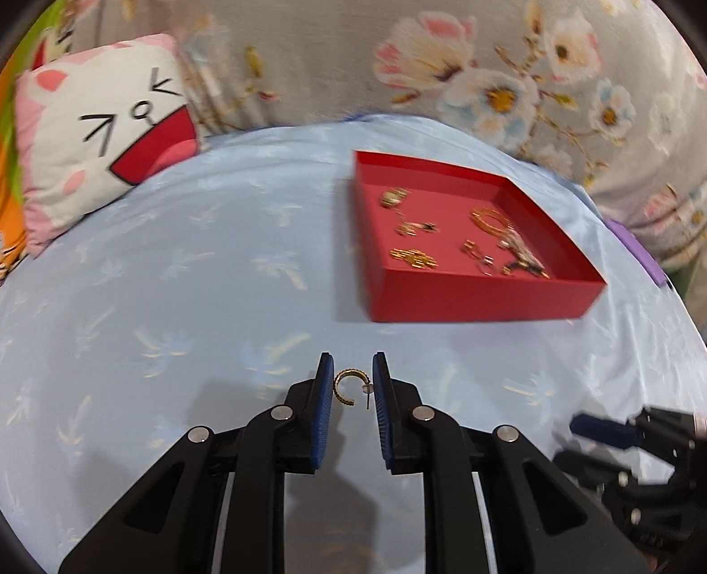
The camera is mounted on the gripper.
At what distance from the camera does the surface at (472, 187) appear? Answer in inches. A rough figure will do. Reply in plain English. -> The depth of the surface at (472, 187) is 15 inches.
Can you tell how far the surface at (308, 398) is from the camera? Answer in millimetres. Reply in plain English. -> The surface at (308, 398) is at a depth of 88 millimetres.
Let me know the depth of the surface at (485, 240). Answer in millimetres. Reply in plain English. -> Looking through the camera, the surface at (485, 240) is about 299 millimetres away.
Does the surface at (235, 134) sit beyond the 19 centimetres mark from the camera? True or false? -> True
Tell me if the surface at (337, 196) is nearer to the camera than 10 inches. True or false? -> False
